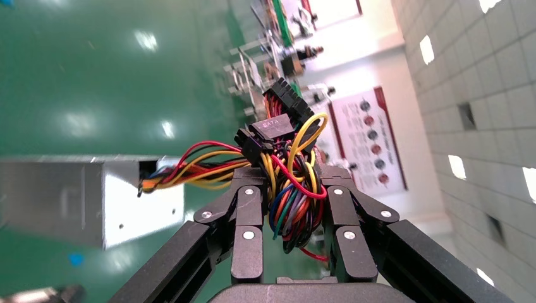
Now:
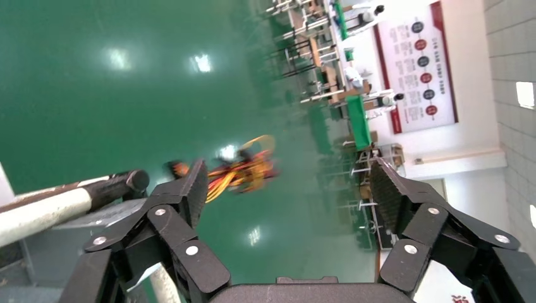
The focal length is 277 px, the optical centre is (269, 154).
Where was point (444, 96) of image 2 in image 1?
[393, 166]
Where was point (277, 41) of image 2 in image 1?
[238, 117]
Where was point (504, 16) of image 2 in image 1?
[431, 102]
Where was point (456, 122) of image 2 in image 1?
[406, 190]
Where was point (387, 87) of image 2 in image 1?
[342, 156]
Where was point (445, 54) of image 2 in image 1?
[390, 130]
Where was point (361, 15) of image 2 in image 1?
[316, 95]
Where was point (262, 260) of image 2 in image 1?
out of view
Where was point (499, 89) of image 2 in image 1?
[437, 161]
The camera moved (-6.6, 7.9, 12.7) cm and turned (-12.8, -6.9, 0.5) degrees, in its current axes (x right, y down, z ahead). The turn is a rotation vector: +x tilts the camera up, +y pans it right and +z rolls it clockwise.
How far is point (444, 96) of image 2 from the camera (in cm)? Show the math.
In image 1: (393, 166)
Lens distortion: small
Without the rotation = (393, 166) rotated by (12.8, 6.9, -0.5) degrees = (438, 101)
Disparity in x = 438 - 444 = -6 px, too small to triangulate
Estimated depth: about 537.4 cm
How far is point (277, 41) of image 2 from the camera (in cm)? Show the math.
In image 1: (238, 117)
Lens distortion: small
Without the rotation = (238, 117) rotated by (12.8, 6.9, -0.5) degrees = (270, 51)
Disparity in y = 51 - 41 = 10 px
Pixels from centre = 51 - 154 = -103 px
Depth = (focal length * move down - pixels from centre * move ahead) / disparity = (277 * 7.9 - (-103) * 12.7) / 10 = (2188.3 - (-1308.1)) / 10 = 3496.4 / 10 = 349.6 cm
